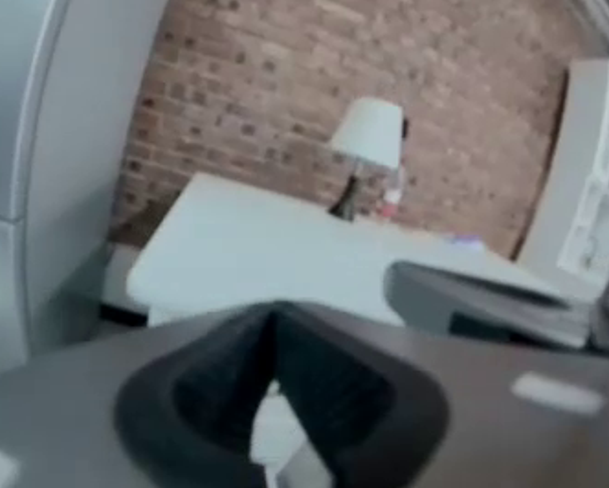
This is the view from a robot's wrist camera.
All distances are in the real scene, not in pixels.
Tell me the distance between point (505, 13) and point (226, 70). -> 139.1cm
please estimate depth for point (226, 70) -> 76.3cm
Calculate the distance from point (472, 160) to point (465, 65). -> 43.8cm
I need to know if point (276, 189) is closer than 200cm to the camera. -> yes
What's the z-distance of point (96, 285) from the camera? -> 84.6cm
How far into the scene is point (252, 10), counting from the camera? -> 68.9cm
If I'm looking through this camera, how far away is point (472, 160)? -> 118.3cm
